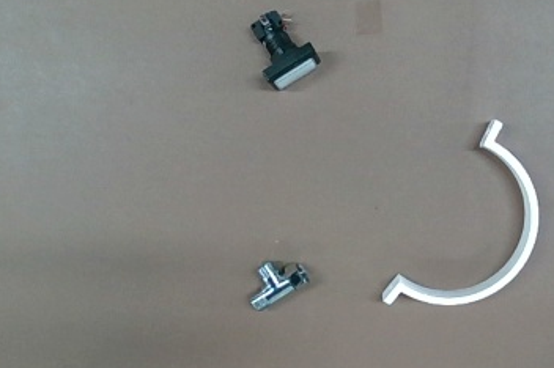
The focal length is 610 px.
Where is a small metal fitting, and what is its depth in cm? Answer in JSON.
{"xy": [282, 279], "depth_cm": 57.5}
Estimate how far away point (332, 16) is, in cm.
55.2
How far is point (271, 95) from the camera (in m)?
0.565
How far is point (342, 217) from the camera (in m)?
0.578
